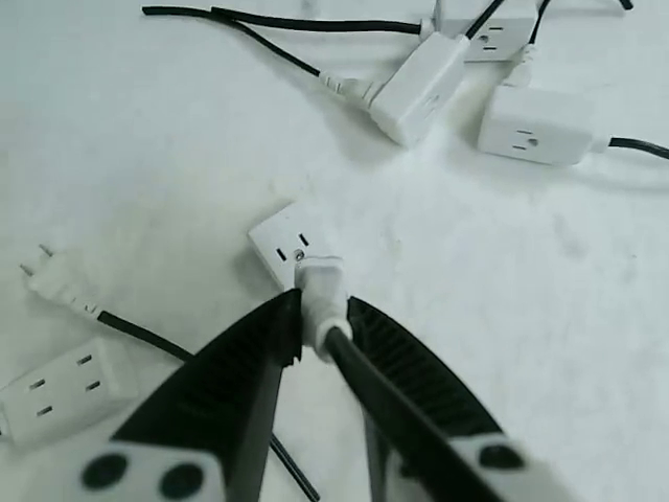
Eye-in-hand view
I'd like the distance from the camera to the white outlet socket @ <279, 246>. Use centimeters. Roughly 21.1 centimeters from the viewpoint.
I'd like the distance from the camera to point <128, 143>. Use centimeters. Roughly 26.3 centimeters from the viewpoint.
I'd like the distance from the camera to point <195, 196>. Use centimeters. Roughly 24.7 centimeters from the viewpoint.
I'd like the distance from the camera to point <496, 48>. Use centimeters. Roughly 24.8 centimeters from the viewpoint.
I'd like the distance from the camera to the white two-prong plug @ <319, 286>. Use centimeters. Roughly 13.1 centimeters from the viewpoint.
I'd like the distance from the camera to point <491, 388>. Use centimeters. Roughly 20.3 centimeters from the viewpoint.
